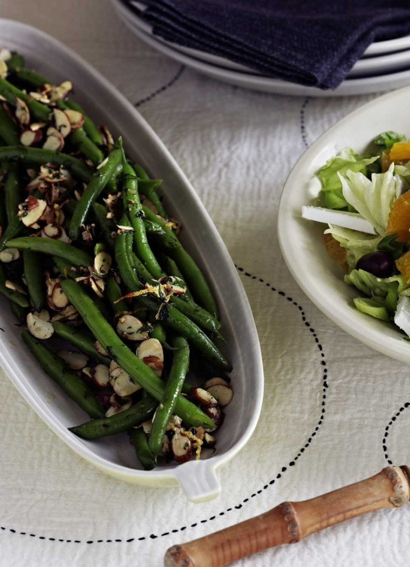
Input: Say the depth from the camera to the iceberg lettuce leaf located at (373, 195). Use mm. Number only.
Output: 605
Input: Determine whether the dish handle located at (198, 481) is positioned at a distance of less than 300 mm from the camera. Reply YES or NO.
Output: NO
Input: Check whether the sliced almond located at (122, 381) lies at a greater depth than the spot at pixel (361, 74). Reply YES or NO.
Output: NO
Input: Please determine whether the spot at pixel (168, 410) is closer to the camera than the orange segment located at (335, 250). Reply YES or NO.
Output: YES
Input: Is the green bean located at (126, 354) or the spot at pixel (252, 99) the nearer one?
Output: green bean located at (126, 354)
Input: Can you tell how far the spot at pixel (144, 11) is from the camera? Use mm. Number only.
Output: 713
